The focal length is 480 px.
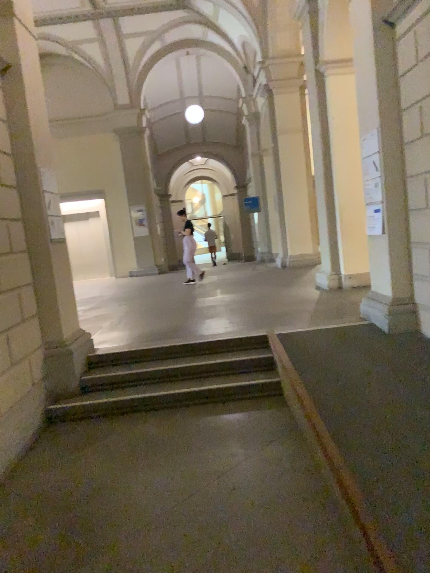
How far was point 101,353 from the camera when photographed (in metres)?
4.82

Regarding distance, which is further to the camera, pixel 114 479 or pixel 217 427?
pixel 217 427

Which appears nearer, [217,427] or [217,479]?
[217,479]

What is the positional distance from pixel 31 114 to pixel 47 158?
1.34 feet

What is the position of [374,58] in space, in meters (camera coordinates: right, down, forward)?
(1.38, -1.97, 4.14)

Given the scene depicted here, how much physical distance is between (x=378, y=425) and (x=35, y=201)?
3.27m

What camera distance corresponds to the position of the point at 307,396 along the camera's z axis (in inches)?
125

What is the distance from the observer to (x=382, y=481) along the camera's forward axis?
2305mm

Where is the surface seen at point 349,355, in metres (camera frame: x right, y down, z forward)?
(1.10, 0.58, 3.90)

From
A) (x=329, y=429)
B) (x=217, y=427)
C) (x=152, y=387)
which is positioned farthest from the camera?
(x=152, y=387)

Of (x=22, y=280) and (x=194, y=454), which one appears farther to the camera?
(x=22, y=280)

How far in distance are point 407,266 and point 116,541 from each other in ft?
10.4

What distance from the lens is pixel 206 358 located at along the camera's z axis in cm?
466

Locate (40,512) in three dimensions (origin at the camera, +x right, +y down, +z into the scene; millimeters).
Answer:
(-999, 1296, 2705)

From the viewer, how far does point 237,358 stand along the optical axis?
4.53m

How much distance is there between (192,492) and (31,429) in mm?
1611

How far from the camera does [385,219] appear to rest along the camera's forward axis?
4.34 m

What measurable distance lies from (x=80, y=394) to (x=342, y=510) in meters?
2.78

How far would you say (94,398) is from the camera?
4246 millimetres

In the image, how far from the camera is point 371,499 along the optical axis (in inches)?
86.1

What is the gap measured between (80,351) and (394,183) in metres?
3.33

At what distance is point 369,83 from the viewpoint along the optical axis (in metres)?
4.29

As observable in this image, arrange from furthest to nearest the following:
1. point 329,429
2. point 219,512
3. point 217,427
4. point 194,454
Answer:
point 217,427 > point 194,454 > point 329,429 > point 219,512
